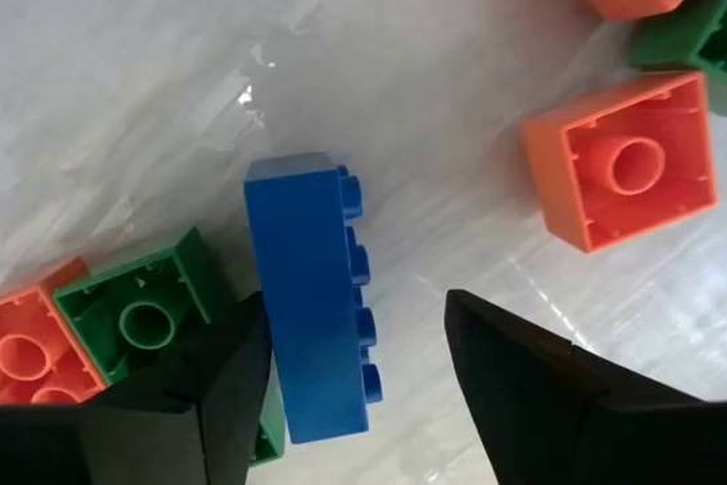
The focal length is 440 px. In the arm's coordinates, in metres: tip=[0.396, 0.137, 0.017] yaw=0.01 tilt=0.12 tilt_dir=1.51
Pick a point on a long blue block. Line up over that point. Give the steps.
Long blue block: at (311, 303)
Spot straight below the gripper: (371, 313)
Offset right in the picture ≈ -0.014 m
Offset up in the picture ≈ 0.008 m
Picture right, in the arm's axes = (cos(yaw), sin(yaw)) = (cos(0.01), sin(0.01)) = (1.000, 0.010)
Picture up, in the arm's axes = (-sin(yaw), cos(yaw)) = (-0.010, 1.000)
Move = offset right × picture right + offset up × picture up = -0.014 × (1.000, 0.010) + 0.008 × (-0.010, 1.000) = (-0.014, 0.008) m
Goal = tip + move = (0.396, 0.137) + (-0.014, 0.008) = (0.382, 0.145) m
Distance to move = √((-0.014)² + 0.008²) = 0.016 m
Already lined up (within 0.02 m)? 0.016 < 0.02, so yes
